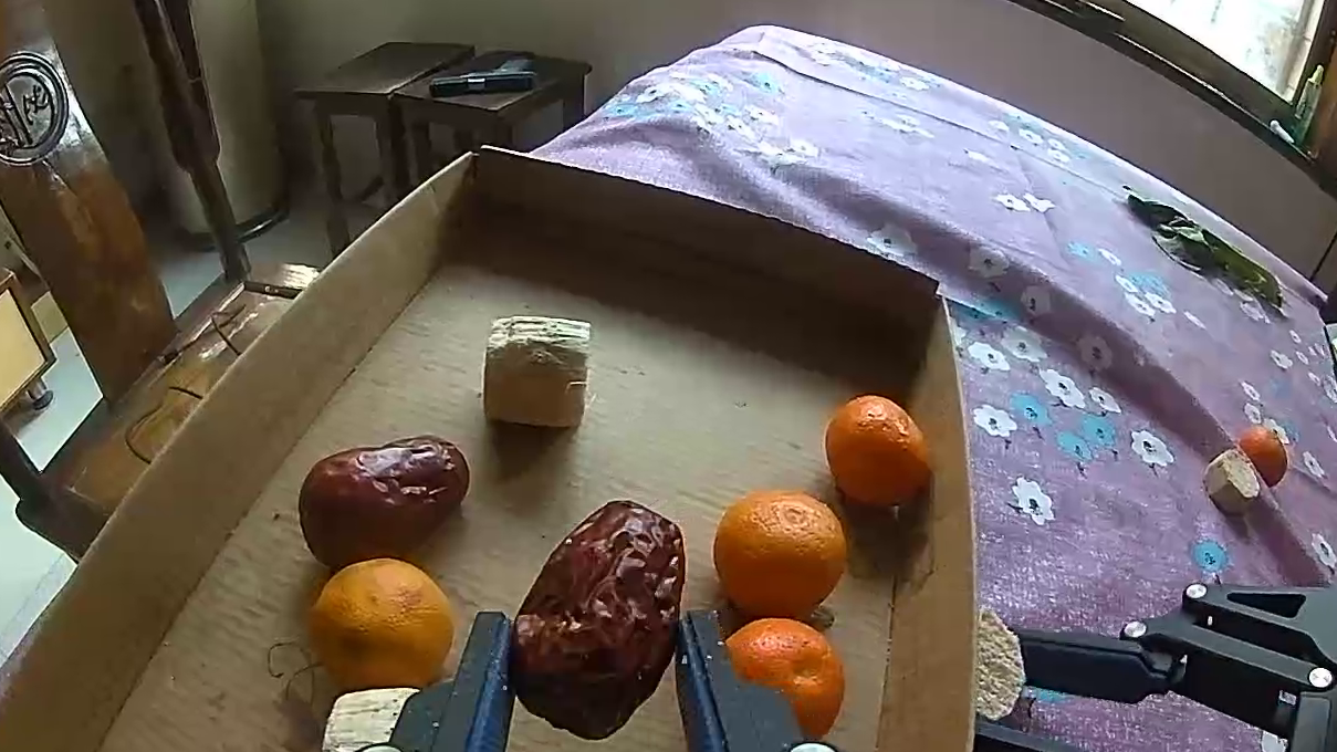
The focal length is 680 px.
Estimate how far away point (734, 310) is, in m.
0.27
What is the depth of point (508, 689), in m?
0.11
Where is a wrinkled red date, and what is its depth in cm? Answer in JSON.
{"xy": [595, 628], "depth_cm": 10.7}
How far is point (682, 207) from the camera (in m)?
0.26
